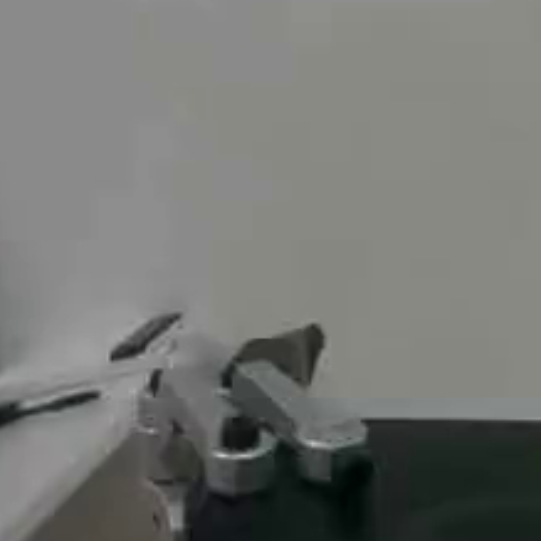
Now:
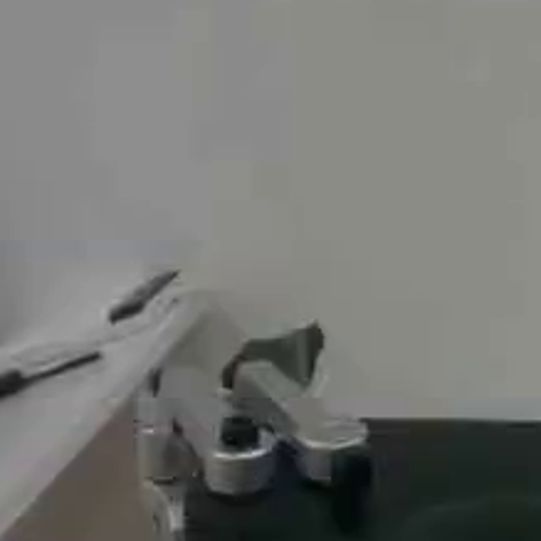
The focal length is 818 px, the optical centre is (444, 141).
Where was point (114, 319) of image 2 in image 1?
[115, 358]
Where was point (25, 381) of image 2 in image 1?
[23, 414]
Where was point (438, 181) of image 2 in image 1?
[446, 250]
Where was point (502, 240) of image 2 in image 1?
[504, 314]
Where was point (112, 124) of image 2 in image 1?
[133, 165]
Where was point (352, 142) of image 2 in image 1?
[365, 203]
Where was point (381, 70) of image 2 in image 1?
[400, 136]
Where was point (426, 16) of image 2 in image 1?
[448, 88]
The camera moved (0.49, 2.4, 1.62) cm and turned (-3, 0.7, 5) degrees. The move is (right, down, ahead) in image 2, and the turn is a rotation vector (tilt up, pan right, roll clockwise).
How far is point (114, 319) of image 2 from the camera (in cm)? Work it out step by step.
In image 1: (115, 358)
Lens distortion: small
Without the rotation = (115, 358) rotated by (3, -0.7, -5) degrees = (126, 342)
Disparity in y = 342 - 319 = 23 px
Pixels from centre = 342 - 141 = 201 px
Depth = (focal length × move down - pixels from centre × move ahead) / disparity = (818 × 2.4 - 201 × 1.62) / 23 = (1963.2 - 325.62) / 23 = 1637.58 / 23 = 71.2 cm
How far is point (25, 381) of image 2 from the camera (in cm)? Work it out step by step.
In image 1: (23, 414)
Lens distortion: small
Without the rotation = (23, 414) rotated by (3, -0.7, -5) degrees = (41, 404)
Disparity in y = 404 - 381 = 23 px
Pixels from centre = 404 - 141 = 263 px
Depth = (focal length × move down - pixels from centre × move ahead) / disparity = (818 × 2.4 - 263 × 1.62) / 23 = (1963.2 - 426.06) / 23 = 1537.14 / 23 = 66.8 cm
